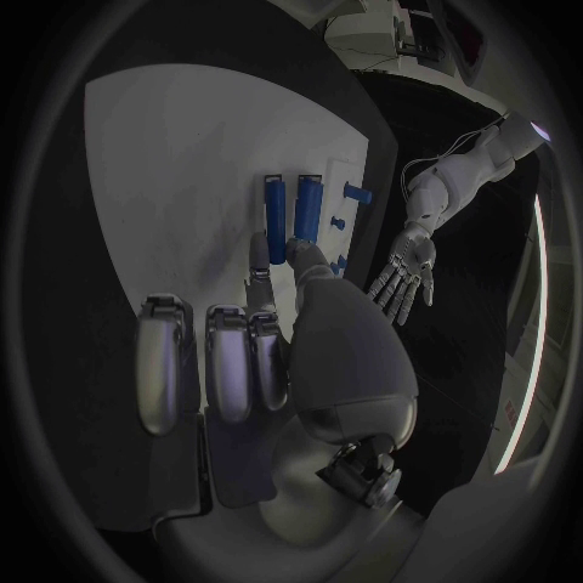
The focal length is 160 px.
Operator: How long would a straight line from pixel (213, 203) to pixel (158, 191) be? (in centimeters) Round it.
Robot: 4
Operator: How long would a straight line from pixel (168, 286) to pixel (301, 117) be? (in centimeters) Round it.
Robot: 18
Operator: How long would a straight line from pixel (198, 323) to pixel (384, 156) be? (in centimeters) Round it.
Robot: 56
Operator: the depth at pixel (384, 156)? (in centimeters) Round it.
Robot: 37
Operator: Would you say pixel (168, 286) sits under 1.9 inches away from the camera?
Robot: no
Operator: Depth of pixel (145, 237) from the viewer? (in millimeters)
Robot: 78
